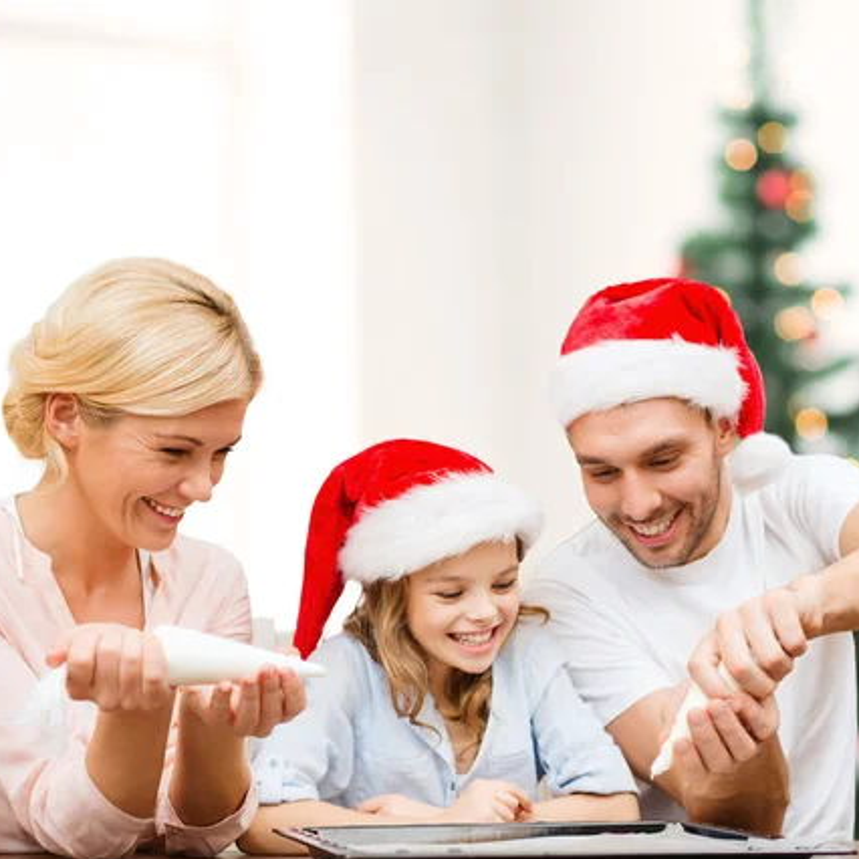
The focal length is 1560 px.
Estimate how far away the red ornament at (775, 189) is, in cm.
345.7
